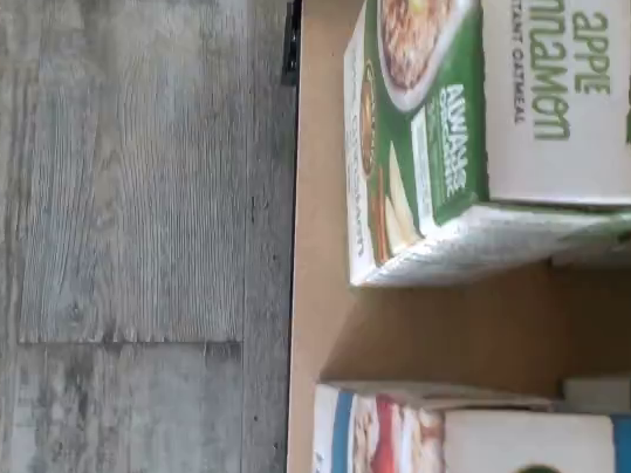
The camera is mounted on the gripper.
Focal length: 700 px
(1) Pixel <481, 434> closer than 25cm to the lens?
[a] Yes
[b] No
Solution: a
